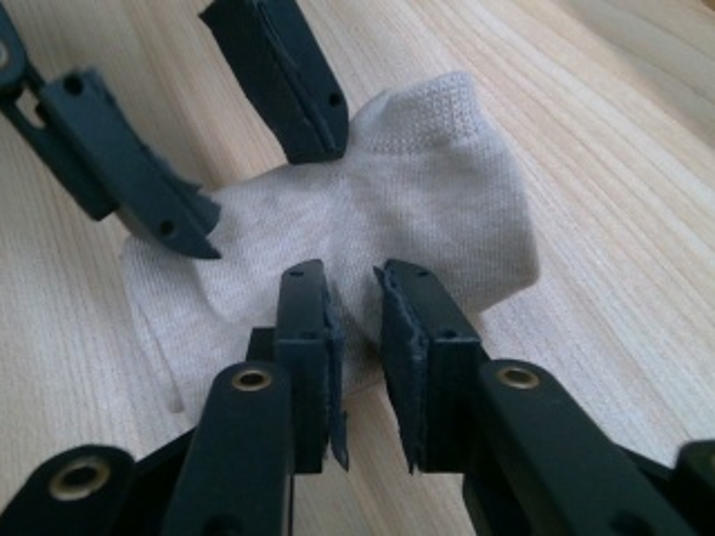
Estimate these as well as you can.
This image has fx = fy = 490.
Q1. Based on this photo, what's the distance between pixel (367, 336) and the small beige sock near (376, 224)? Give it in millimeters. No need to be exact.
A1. 22 mm

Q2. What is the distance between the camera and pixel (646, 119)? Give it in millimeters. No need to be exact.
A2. 158 mm

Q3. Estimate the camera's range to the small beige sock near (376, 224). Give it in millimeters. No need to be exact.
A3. 95 mm

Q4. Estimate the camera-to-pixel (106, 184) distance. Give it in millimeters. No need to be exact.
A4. 80 mm

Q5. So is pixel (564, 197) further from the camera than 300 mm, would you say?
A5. no

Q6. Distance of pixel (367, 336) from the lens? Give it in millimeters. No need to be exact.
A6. 93 mm

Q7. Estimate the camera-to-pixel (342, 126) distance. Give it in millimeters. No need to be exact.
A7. 106 mm

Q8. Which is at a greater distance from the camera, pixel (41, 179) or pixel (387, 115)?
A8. pixel (41, 179)

